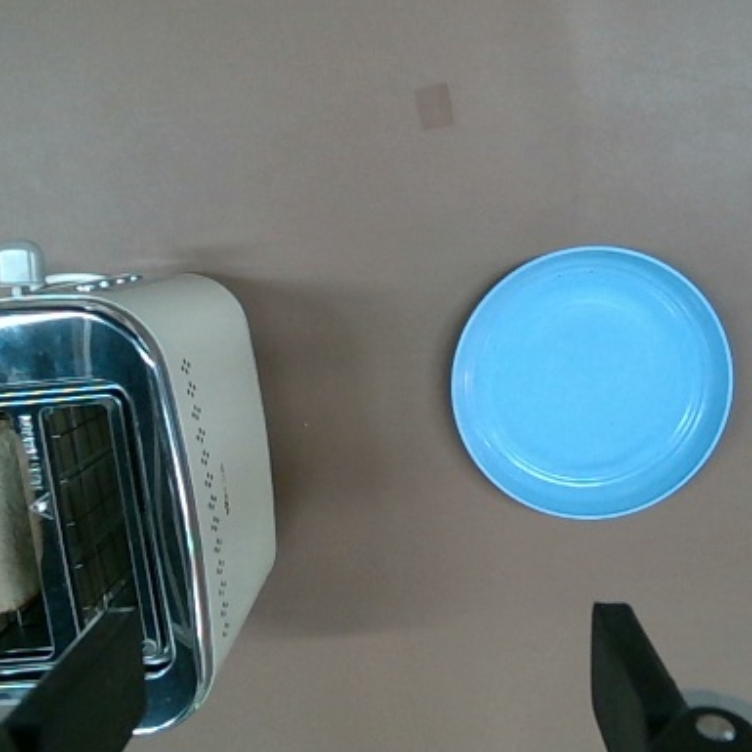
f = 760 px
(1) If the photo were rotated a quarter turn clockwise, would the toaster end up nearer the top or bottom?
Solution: top
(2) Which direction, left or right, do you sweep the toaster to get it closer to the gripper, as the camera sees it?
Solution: right
